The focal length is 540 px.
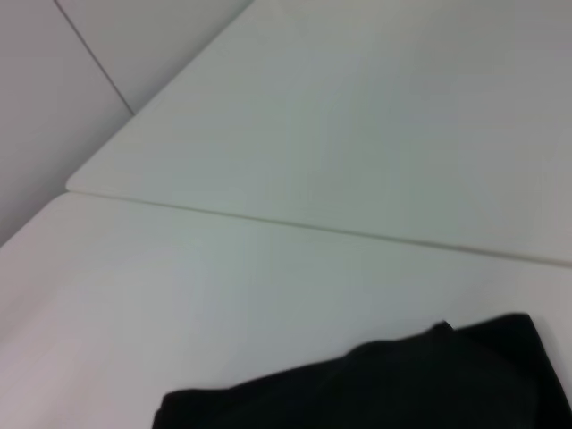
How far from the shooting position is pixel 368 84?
61.9cm

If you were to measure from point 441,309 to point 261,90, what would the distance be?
1.488ft

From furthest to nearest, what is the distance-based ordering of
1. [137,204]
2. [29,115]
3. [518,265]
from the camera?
[29,115] > [137,204] > [518,265]

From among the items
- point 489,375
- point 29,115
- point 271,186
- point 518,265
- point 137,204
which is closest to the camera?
point 489,375

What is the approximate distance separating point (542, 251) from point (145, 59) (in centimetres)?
70.4

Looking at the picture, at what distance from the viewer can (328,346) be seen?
14.79 inches

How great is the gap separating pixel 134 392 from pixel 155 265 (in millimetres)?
143

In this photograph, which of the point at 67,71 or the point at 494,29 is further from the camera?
the point at 67,71

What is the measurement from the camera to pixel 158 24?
877 millimetres

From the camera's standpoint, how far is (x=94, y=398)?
0.434 meters

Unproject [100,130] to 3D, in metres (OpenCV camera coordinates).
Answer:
(-0.294, -0.132, 0.841)

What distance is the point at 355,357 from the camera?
0.350 meters

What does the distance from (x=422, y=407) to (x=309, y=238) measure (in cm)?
19.4

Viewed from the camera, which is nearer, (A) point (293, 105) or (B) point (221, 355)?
(B) point (221, 355)

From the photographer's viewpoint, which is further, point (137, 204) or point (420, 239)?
point (137, 204)

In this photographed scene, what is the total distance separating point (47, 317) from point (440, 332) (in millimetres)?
393

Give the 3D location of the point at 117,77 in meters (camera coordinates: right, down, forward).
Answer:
(-0.269, -0.215, 0.843)

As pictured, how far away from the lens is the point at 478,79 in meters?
0.536

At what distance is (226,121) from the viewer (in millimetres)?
704

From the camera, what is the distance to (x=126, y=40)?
0.842 meters

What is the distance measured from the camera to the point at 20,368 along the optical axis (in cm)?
50.2

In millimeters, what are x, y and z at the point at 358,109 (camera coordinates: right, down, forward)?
(73, -116, 589)

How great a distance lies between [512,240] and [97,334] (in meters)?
0.357
